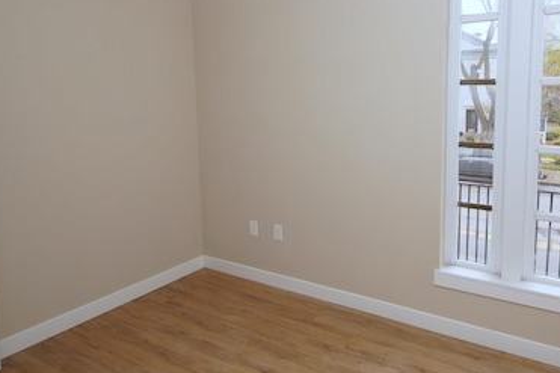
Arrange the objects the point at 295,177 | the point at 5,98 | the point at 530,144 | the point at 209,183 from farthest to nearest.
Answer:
the point at 209,183
the point at 295,177
the point at 5,98
the point at 530,144

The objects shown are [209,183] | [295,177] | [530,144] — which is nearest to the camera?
[530,144]

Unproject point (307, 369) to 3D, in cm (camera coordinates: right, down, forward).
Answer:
(18, 101, 238)

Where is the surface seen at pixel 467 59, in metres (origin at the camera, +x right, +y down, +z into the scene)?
(1.16, -0.78, 2.26)

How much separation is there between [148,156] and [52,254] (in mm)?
906

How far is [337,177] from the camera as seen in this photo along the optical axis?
286cm

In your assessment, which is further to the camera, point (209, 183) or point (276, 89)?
point (209, 183)

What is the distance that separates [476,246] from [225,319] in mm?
1766

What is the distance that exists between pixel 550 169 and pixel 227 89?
243cm

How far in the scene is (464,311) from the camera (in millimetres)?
2461

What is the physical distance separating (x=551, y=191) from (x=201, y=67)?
2797 millimetres

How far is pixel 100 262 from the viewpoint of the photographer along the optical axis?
3174 mm

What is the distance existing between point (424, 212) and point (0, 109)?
2.60 meters

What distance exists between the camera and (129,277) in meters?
3.36

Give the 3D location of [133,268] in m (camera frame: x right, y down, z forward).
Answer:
(-1.08, 0.60, 3.38)

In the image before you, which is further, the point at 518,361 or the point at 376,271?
the point at 376,271

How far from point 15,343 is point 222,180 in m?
1.65

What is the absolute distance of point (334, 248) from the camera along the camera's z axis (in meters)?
2.99

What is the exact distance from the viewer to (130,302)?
334 cm

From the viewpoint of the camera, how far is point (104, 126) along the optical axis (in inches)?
120

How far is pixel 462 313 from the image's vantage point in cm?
247

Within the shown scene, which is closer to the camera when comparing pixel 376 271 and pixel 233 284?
pixel 376 271

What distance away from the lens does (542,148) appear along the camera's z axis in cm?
208
